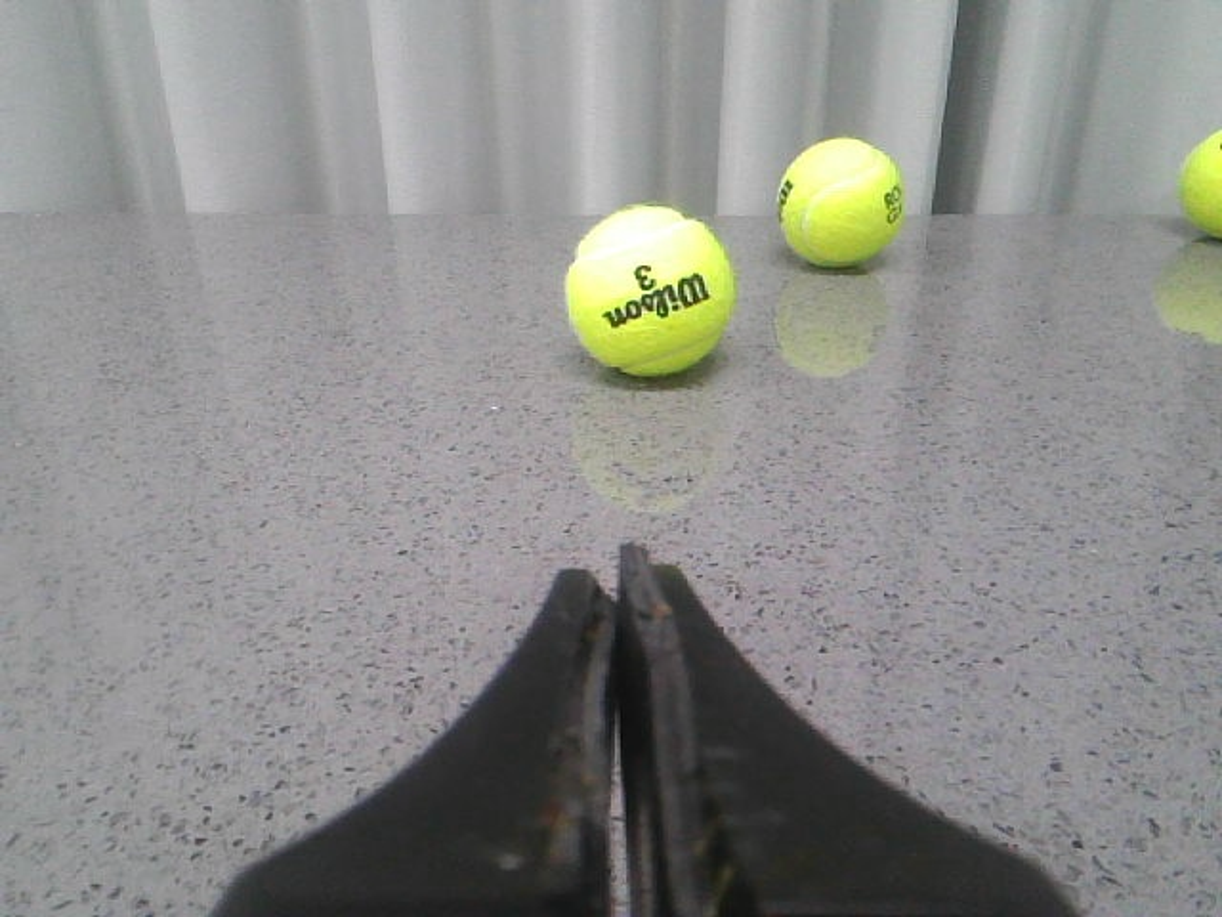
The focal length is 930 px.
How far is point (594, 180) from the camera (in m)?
0.621
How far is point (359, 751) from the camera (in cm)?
20.2
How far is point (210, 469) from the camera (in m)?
0.317
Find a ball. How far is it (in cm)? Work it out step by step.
Location: (652, 276)
Edge pixels: (615, 367), (683, 217)
Apparent span = √((683 − 615)² + (367 − 217)²) = 165 px
True span ≈ 6.3 cm
Depth = focal length × true span ÷ apparent span = 930 × 6.3 ÷ 165 = 35.5 cm
